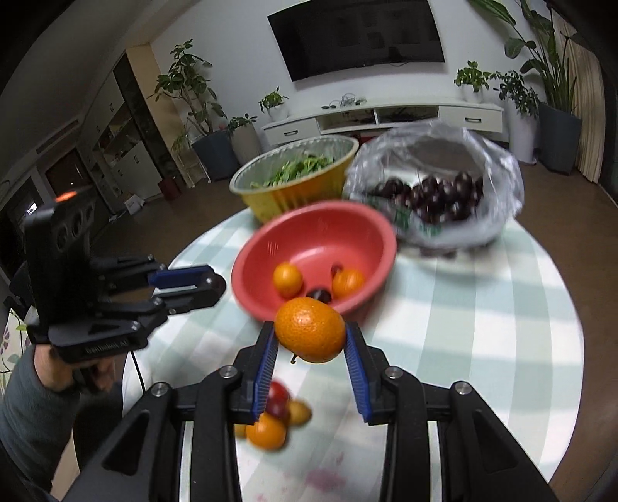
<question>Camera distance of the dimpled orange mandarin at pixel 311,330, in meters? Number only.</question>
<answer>0.10</answer>
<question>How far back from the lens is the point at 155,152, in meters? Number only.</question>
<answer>2.39</answer>
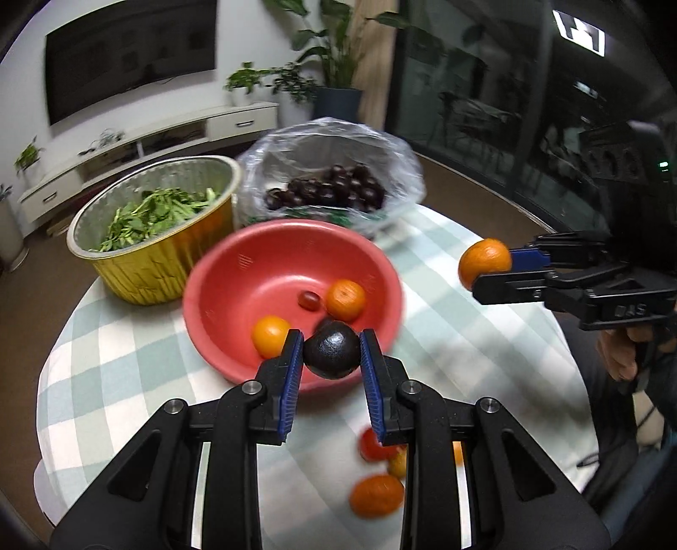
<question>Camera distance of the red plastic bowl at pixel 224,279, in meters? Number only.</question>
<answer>0.25</answer>
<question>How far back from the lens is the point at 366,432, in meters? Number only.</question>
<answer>0.17</answer>
